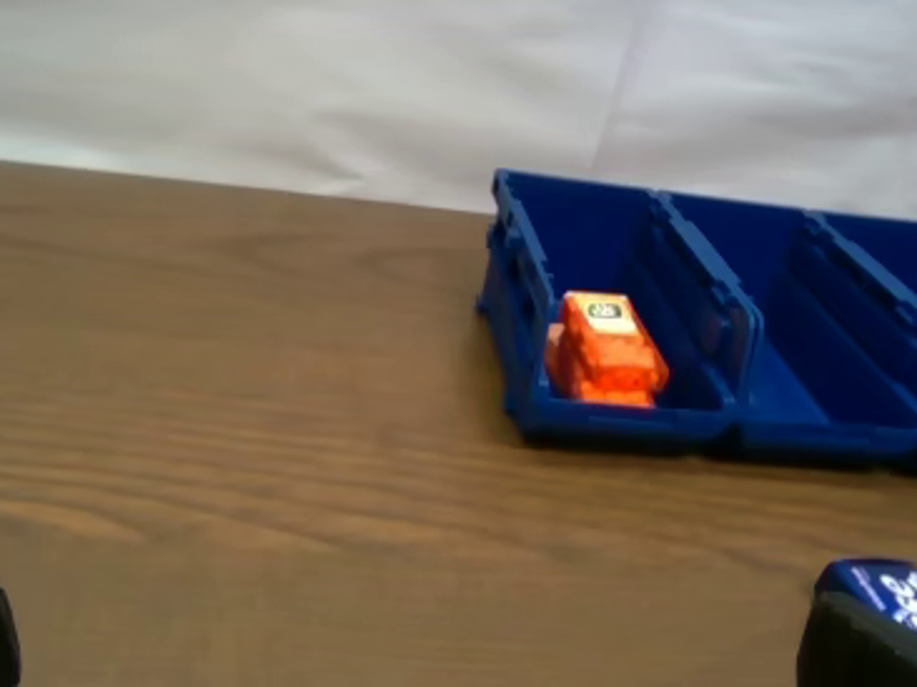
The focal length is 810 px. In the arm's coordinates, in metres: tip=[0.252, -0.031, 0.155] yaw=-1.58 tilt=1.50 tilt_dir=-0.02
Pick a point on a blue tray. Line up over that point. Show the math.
Blue tray: pixel (840, 354)
Going straight down, the gripper lands: below the image
Offset right in the image ≈ 0.243 m
Offset up in the image ≈ 0.319 m
Image right, in the arm's axes = (cos(yaw), sin(yaw)) = (cos(-1.58), sin(-1.58)) = (-0.009, -1.000)
Image up, in the arm's axes = (-sin(yaw), cos(yaw)) = (1.000, -0.009)
Move = offset right × image right + offset up × image up = 0.243 × (-0.009, -1.000) + 0.319 × (1.000, -0.009) = (0.317, -0.246) m
Target = tip + move = (0.252, -0.031) + (0.317, -0.246) = (0.569, -0.277) m
Distance to move = √(0.317² + (-0.246)²) = 0.401 m
Already lined up (within 0.02 m)? 0.401 ≥ 0.02, so no
